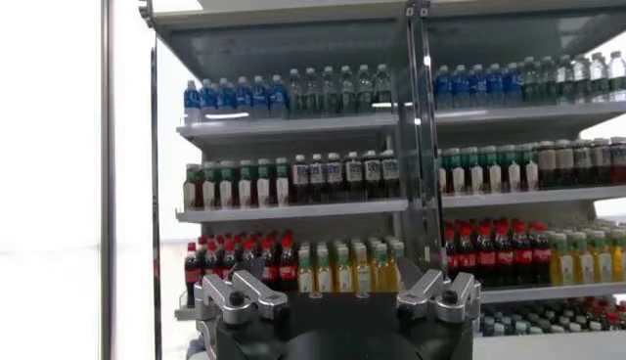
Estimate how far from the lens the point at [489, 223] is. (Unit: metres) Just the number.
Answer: 1.347
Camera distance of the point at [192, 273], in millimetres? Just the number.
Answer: 1197
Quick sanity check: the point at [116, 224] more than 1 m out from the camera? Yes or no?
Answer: Yes
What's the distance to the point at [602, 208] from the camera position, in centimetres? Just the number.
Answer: 152.0
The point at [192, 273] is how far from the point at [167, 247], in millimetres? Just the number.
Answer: 647
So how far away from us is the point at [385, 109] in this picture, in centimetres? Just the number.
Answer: 134.6
